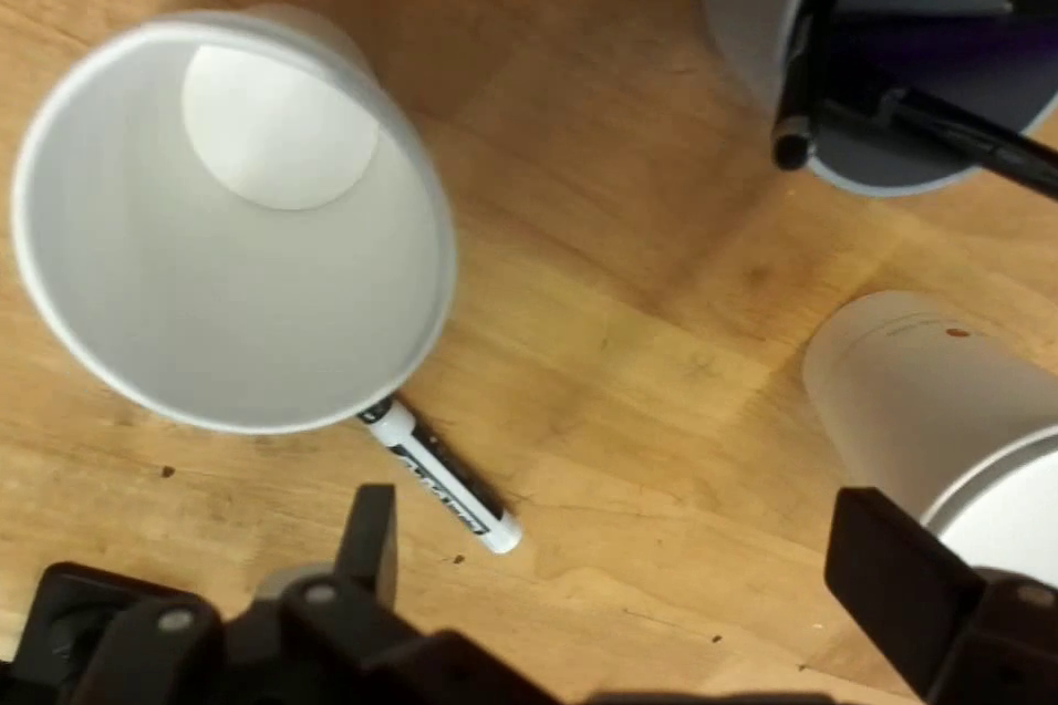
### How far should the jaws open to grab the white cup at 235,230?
Approx. 8.5 cm

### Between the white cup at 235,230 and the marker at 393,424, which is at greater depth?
The marker

